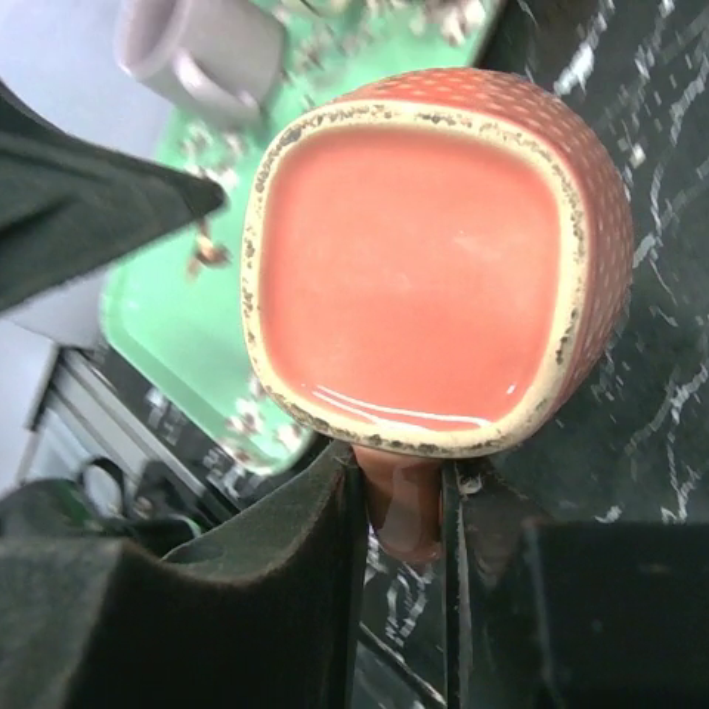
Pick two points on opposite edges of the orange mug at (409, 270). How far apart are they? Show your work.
Physical size ≈ 5.5 cm
Opposite edges: (266, 151), (564, 401)
Apparent size = √((564 − 266)² + (401 − 151)²) = 389 px
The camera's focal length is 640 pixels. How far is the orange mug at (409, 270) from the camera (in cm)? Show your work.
Depth = focal length × physical size / apparent size = 640 × 5.5 / 389 = 9.0 cm
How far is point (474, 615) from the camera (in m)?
0.068
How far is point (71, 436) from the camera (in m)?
0.616
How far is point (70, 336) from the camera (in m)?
0.648
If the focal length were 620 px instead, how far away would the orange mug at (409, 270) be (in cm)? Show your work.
Depth = focal length × physical size / apparent size = 620 × 5.5 / 389 = 8.8 cm
